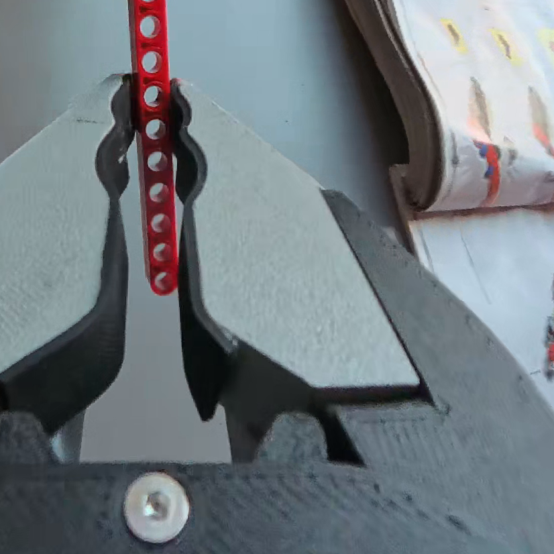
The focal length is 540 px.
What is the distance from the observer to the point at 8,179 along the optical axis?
3.45 inches

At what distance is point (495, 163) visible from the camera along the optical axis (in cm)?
26.7

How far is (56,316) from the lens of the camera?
7.1cm

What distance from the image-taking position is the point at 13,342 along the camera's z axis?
6.7 centimetres

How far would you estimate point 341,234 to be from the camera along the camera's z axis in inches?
3.62

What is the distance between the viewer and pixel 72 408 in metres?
0.075

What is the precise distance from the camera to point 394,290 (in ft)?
0.282

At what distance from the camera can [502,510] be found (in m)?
0.067
